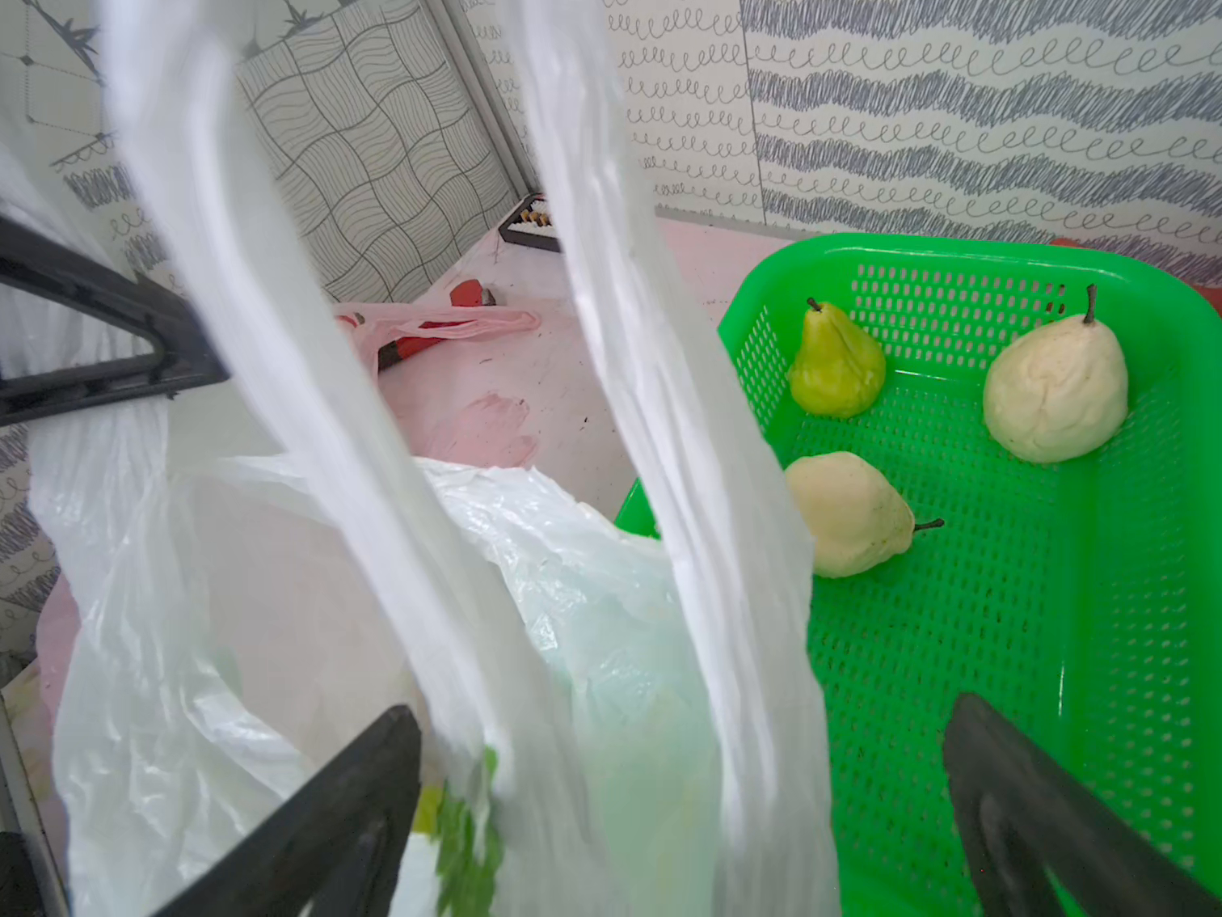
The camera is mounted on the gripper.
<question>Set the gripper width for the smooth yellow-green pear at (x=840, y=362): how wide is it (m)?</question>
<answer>0.067 m.</answer>
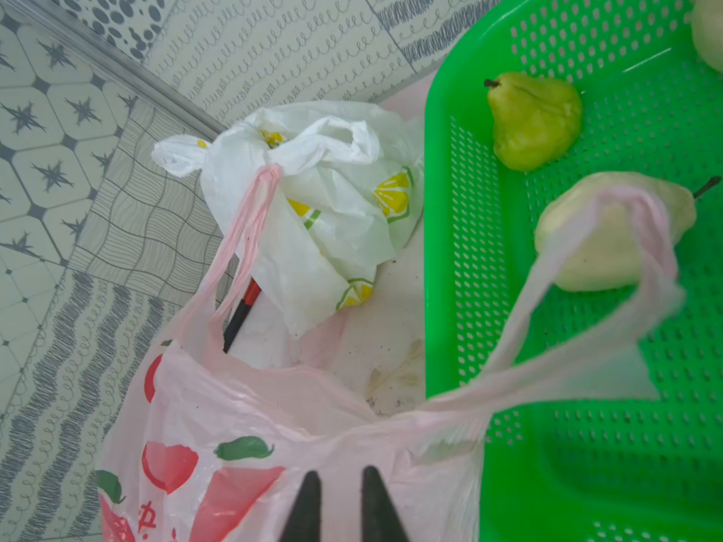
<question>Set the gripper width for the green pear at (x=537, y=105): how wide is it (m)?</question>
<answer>0.067 m.</answer>
